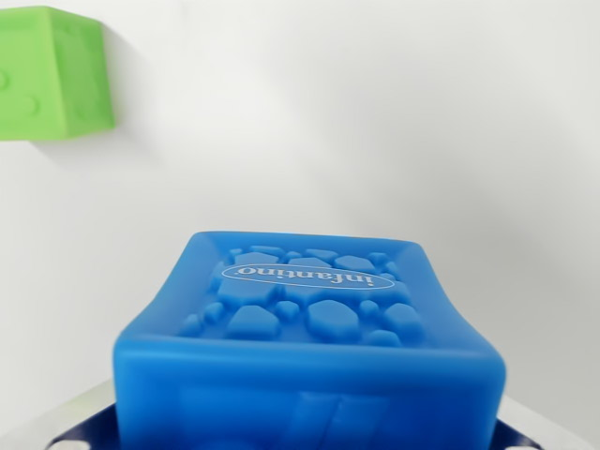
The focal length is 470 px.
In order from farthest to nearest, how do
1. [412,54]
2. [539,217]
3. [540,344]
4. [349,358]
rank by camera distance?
[540,344] → [539,217] → [412,54] → [349,358]

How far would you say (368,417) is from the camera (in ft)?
0.237

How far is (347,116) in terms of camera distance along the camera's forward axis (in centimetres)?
25.2

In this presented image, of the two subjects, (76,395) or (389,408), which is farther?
(76,395)

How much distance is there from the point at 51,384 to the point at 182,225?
13.3 centimetres

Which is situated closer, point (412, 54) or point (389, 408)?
point (389, 408)

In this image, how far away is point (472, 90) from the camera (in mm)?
249

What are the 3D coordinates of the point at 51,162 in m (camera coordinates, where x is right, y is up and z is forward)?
(-0.137, 0.034, 0.257)

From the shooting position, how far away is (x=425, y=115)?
253 millimetres

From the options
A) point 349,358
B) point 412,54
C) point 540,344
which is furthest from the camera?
point 540,344

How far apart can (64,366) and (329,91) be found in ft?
0.741

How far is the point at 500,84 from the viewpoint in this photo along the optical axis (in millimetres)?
249

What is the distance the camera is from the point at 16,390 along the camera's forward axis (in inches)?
11.58

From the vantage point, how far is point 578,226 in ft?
0.891

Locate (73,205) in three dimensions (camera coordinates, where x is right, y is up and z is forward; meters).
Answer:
(-0.129, 0.011, 0.263)

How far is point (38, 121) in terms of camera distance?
20.3cm

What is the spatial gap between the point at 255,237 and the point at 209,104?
0.527 feet

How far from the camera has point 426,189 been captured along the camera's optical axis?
26.4 cm

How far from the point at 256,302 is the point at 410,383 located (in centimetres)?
2.8

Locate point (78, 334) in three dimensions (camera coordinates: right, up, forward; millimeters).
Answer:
(-136, -64, 284)

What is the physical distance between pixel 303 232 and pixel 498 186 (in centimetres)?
11.1

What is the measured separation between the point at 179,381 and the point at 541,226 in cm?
25.3

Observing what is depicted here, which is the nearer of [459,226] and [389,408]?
[389,408]
